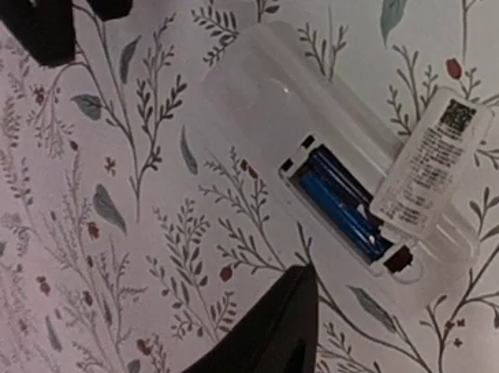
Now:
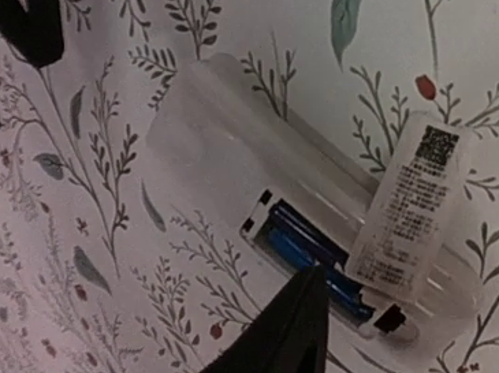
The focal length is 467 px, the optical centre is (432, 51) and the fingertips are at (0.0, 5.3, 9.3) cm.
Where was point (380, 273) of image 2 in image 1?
[399, 213]
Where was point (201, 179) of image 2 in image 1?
[250, 123]
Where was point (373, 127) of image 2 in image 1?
[405, 97]
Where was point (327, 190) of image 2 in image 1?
[362, 142]
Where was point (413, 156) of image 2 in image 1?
[437, 121]
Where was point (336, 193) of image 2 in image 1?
[370, 145]
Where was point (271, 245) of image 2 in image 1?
[303, 186]
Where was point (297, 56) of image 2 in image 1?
[349, 31]
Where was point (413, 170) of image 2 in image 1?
[436, 132]
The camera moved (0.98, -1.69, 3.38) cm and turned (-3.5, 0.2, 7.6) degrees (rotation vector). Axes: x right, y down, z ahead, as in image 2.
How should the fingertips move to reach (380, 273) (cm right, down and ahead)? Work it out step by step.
In image 1: (399, 213)
Lens distortion: too large to triangulate
Depth ≈ 12.5 cm
Right of the camera ≈ -1.5 cm
Down from the camera ≈ 6.5 cm
Offset = (right, down, depth) − fingertips = (-1.5, 6.5, 12.5) − (0.0, 5.3, 9.3) = (-1.5, 1.2, 3.2) cm
Between the fingers? no
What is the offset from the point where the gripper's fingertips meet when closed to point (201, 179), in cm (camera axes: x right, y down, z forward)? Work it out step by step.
In image 1: (250, 123)
Lens distortion: too large to triangulate
Depth ≈ 14.1 cm
Right of the camera ≈ -7.8 cm
Down from the camera ≈ 4.3 cm
Offset = (right, down, depth) − fingertips = (-7.8, 4.3, 14.1) − (0.0, 5.3, 9.3) = (-7.8, -1.0, 4.8) cm
Between the fingers? no
